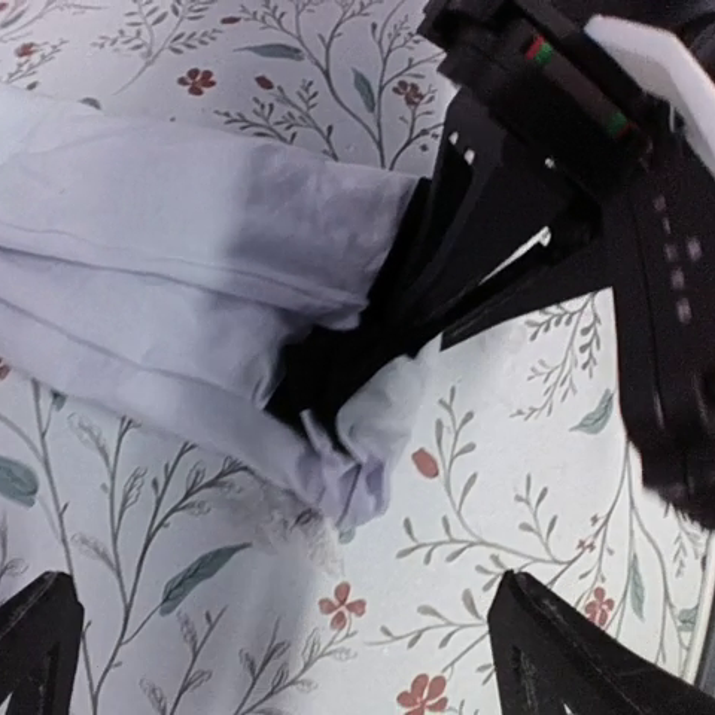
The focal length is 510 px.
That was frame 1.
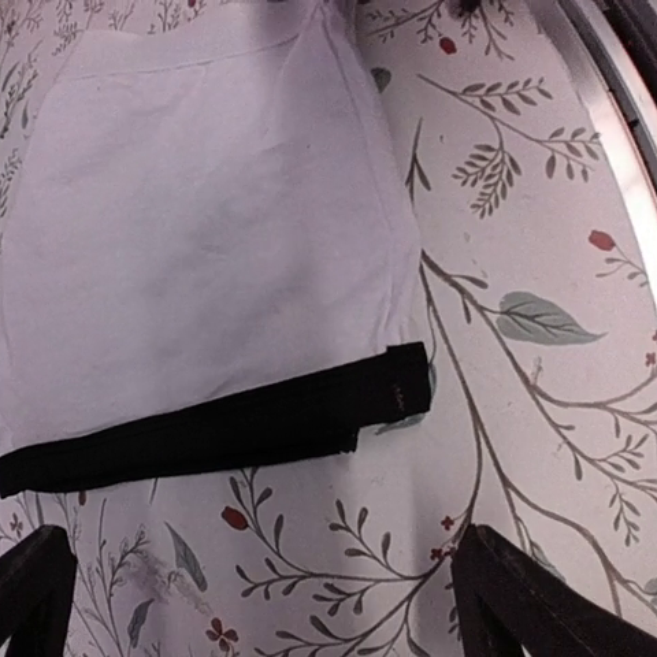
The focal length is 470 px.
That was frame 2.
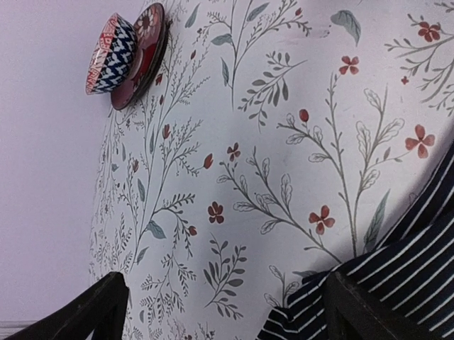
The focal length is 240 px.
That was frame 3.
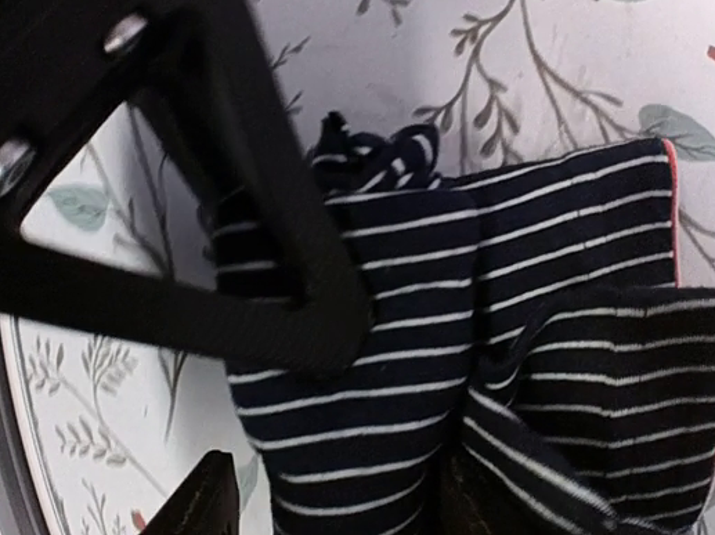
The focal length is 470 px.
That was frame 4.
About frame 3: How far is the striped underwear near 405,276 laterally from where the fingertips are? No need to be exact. Maybe 7 centimeters right.
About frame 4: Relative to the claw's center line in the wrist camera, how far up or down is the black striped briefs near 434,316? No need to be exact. Nudge it 4 centimeters up.
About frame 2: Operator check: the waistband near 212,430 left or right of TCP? Hmm, left.
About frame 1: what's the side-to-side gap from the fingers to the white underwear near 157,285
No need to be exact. 4 centimeters left to line up with the white underwear near 157,285.
